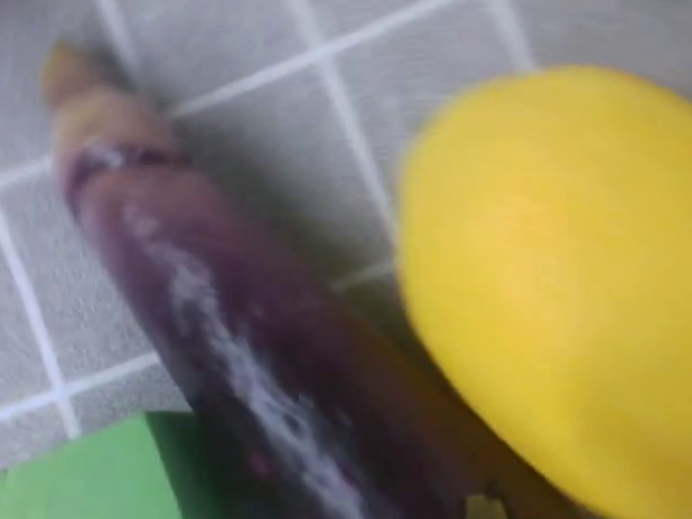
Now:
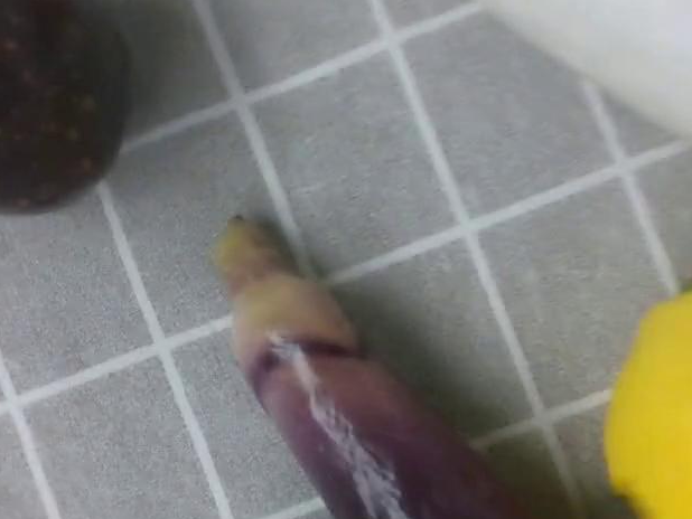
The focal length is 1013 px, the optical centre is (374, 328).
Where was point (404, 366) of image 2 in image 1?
[251, 201]
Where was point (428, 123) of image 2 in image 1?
out of view
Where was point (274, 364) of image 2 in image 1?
[88, 176]
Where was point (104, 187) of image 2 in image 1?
out of view
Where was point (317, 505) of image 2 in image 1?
[152, 355]
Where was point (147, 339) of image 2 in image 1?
out of view
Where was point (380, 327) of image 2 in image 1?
[224, 159]
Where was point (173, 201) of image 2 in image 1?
[2, 29]
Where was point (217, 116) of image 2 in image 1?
out of view
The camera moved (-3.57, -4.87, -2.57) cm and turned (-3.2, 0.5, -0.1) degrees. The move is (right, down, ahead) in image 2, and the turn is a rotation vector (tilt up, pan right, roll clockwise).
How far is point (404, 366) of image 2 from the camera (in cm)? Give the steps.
Same point in image 1: (251, 201)
Lens distortion: small
With the camera's turn undone = (251, 201) rotated by (3.2, -0.5, 0.1) degrees = (241, 143)
Disparity in y = 143 - 366 = -223 px
Pixels from centre = 143 - 328 = -185 px
Depth = (focal length * move down - pixels from centre * move ahead) / disparity = (1013 * (-4.87) - (-185) * (-2.57)) / (-223) = (-4933.31 - 475.45) / (-223) = -5408.76 / (-223) = 24.3 cm
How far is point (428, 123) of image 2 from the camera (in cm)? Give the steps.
Same point in image 1: out of view, so can't triangulate
Depth by eye ~ 24.6 cm
